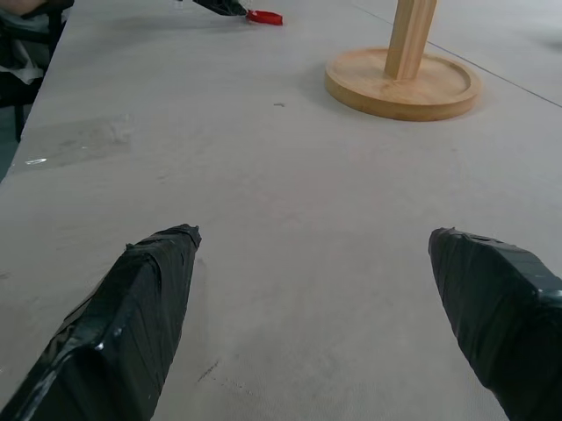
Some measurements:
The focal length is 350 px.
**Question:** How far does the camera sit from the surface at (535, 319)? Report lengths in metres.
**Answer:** The surface at (535, 319) appears at a camera distance of 0.062 metres.

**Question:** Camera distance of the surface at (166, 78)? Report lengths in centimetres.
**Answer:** Looking through the camera, the surface at (166, 78) is about 30.3 centimetres away.

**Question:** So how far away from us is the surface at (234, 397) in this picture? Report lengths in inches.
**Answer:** The camera sees the surface at (234, 397) at a depth of 4.4 inches.

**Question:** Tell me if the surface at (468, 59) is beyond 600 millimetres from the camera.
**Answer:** No

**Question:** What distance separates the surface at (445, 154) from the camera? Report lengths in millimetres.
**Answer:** The surface at (445, 154) sits 217 millimetres from the camera.

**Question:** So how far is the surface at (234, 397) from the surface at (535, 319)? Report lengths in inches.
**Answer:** A straight line from the surface at (234, 397) to the surface at (535, 319) would be 3.5 inches long.

